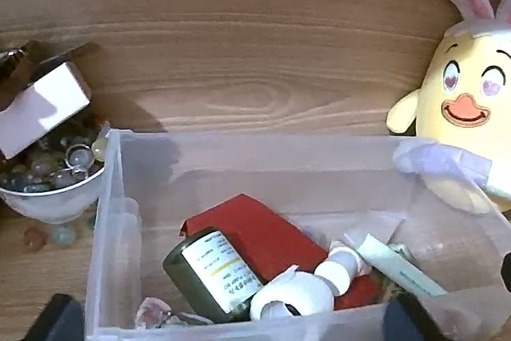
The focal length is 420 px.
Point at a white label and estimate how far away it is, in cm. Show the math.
Position in the image: (221, 269)
Edges: (199, 239), (244, 300)
Span in pixels = √((244 - 199)² + (300 - 239)²) = 76 px
Actual span ≈ 4.1 cm
Depth = focal length · actual span / span in pixels = 420 · 4.1 / 76 = 22.7 cm
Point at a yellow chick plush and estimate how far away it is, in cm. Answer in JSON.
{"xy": [492, 96], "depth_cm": 29.7}
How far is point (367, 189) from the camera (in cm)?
34.3
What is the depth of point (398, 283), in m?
0.25
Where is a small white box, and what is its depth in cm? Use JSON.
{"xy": [57, 96], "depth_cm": 26.0}
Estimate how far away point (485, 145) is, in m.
0.30
